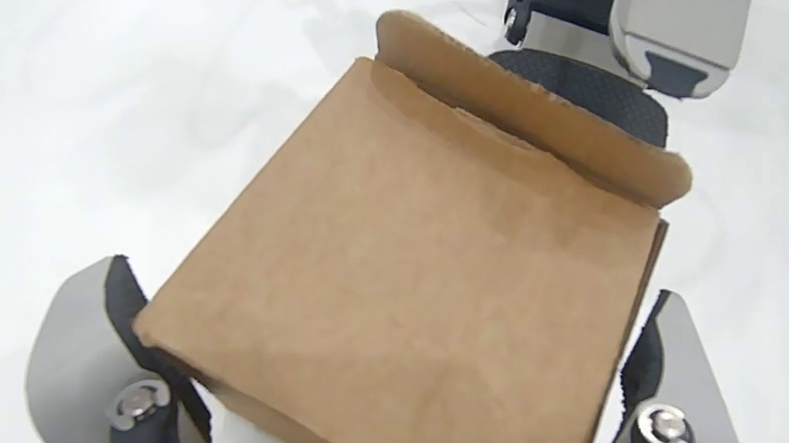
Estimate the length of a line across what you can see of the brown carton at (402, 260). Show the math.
Real size ≈ 8.2 cm
Opposite edges: (253, 181), (613, 373)
Apparent size = √((613 − 253)² + (373 − 181)²) = 408 px
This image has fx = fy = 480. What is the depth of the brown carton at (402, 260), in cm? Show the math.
Distance = focal length × real size ÷ apparent size = 480 × 8.2 ÷ 408 = 9.6 cm
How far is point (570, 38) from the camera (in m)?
0.144
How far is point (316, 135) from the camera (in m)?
0.104
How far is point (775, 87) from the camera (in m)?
0.267
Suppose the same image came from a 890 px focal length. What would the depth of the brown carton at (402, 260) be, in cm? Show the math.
Distance = focal length × real size ÷ apparent size = 890 × 8.2 ÷ 408 = 17.9 cm
